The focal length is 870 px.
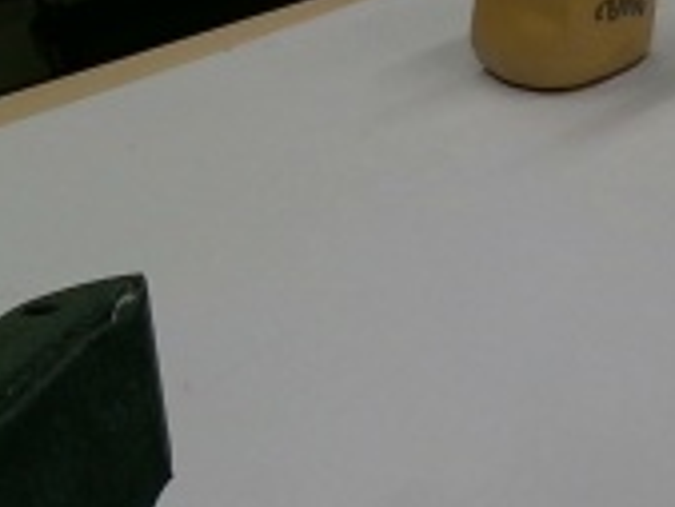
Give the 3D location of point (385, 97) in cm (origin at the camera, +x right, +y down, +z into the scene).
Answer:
(2.2, -6.9, 39.3)

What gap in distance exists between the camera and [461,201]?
0.30 meters

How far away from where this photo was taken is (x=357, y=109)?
0.39 metres

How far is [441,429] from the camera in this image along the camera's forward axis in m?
0.21

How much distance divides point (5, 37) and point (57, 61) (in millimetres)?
516

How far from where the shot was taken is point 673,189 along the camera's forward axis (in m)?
0.29

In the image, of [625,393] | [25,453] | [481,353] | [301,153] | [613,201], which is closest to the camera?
[25,453]

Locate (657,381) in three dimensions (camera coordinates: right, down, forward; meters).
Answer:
(0.081, 0.033, 0.211)

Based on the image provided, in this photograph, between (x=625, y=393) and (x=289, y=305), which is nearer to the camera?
(x=625, y=393)

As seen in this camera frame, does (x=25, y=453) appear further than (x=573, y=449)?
No

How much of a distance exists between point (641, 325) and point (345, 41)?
0.28 meters

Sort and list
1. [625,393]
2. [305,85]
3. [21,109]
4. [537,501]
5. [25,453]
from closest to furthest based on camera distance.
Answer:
1. [25,453]
2. [537,501]
3. [625,393]
4. [305,85]
5. [21,109]

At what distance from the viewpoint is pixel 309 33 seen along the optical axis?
1.594 feet

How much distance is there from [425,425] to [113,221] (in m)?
0.16

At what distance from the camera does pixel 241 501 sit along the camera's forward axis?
0.20m

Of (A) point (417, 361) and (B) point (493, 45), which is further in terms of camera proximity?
(B) point (493, 45)

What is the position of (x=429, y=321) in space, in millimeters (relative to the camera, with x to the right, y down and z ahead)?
(27, 20, 250)

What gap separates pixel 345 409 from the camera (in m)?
0.22

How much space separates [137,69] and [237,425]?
0.31 metres

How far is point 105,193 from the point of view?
0.35m

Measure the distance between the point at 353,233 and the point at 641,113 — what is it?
0.445 ft

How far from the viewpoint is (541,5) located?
355 millimetres

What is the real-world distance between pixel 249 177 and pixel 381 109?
0.07m
